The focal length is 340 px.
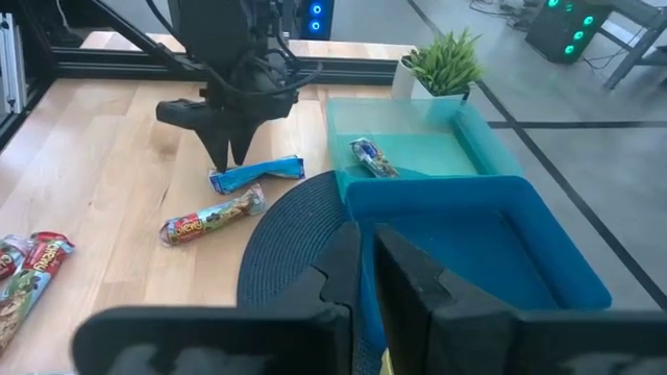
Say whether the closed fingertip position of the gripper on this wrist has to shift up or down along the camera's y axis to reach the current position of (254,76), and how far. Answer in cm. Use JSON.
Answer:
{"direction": "up", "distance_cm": 14.2}

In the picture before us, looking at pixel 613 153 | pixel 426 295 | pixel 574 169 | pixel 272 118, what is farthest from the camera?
pixel 613 153

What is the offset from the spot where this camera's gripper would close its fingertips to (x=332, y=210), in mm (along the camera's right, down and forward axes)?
(-10, 18, 367)

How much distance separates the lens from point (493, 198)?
0.488m

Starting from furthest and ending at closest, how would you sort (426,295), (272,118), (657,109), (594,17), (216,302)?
(594,17) → (657,109) → (272,118) → (216,302) → (426,295)

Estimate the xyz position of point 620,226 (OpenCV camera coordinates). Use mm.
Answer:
(1611, 231, 1857)

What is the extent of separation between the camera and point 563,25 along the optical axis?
10.940 ft

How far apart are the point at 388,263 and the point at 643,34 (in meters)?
4.387

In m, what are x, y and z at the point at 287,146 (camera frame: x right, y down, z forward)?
(-0.077, -0.065, 0.564)

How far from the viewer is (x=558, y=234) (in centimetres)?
41.1

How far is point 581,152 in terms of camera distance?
2.323 metres

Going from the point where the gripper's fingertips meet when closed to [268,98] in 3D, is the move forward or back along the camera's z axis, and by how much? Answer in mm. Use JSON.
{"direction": "forward", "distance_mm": 277}

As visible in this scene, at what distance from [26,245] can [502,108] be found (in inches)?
113.65

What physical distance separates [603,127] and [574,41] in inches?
48.51

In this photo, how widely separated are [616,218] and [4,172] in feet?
8.326

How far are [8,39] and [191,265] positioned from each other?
50.4 cm

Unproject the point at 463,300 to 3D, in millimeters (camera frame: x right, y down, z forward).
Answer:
(24, 21, 60)

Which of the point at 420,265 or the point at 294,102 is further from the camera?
the point at 294,102

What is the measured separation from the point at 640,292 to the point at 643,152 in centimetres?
139.3

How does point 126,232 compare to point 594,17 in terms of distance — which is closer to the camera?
point 126,232

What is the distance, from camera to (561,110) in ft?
8.872

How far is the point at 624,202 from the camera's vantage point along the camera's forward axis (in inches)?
78.89

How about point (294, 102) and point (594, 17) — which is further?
point (594, 17)

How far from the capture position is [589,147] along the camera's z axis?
2.387m

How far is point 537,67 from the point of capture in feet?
10.682

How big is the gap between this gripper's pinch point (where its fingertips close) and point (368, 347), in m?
0.292

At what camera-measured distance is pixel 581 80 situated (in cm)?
316.3
